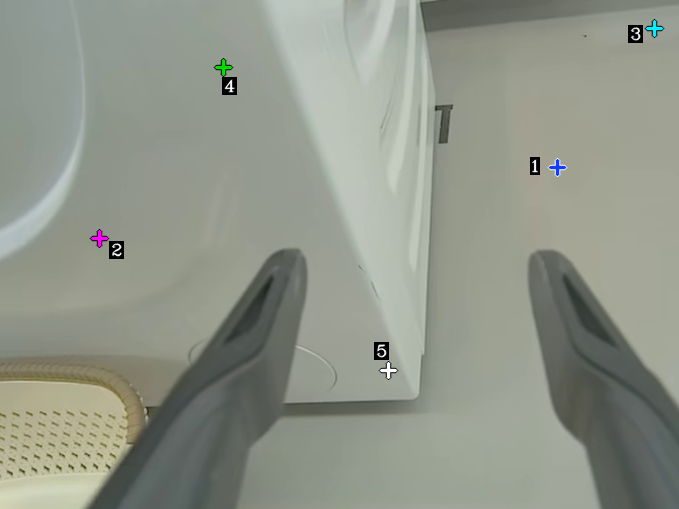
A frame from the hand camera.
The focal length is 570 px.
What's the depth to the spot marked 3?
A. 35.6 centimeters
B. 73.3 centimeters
B
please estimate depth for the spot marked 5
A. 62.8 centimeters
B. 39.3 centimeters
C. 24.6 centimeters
B
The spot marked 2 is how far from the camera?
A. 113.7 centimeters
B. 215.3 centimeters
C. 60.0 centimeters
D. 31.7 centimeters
D
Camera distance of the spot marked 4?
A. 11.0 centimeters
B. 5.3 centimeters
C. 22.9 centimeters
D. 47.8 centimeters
C
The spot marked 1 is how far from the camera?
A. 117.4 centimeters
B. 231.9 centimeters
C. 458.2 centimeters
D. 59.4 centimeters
D
